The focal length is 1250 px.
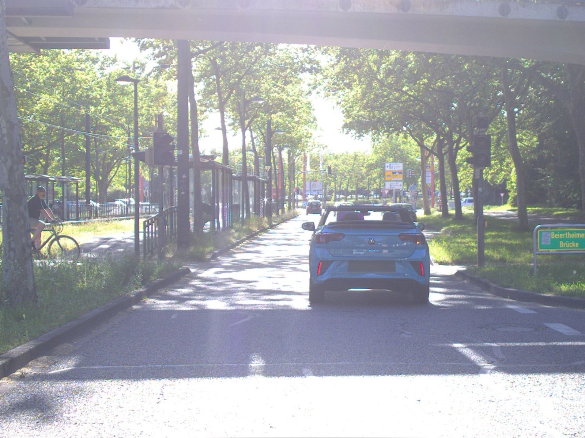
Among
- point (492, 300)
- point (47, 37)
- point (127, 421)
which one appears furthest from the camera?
point (47, 37)

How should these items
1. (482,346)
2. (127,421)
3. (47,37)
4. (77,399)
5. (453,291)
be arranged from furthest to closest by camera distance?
1. (47,37)
2. (453,291)
3. (482,346)
4. (77,399)
5. (127,421)

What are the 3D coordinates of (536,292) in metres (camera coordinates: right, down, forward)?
(3.68, 1.11, 18.87)

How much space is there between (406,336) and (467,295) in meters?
6.71

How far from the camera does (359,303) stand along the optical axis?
60.0 feet

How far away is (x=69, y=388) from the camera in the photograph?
32.9ft

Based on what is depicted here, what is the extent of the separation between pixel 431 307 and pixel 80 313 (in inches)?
217

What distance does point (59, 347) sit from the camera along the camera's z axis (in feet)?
40.4

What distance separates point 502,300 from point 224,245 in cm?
1634

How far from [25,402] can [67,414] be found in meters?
0.74

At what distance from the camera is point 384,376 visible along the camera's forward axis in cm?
1049

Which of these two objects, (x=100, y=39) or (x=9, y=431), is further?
(x=100, y=39)

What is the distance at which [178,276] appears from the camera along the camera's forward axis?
22.4 m

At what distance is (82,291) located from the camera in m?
17.5

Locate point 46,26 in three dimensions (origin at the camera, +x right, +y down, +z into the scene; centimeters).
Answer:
(-529, -410, 2696)

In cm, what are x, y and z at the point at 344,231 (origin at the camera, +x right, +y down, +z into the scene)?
(73, 18, 1746)

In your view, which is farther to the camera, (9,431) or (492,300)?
(492,300)

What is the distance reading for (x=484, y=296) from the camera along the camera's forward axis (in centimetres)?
1999

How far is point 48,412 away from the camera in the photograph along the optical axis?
8813mm

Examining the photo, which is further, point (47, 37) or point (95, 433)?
point (47, 37)

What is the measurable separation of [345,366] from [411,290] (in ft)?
22.4

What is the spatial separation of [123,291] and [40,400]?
821 centimetres

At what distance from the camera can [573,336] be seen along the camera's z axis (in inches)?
543
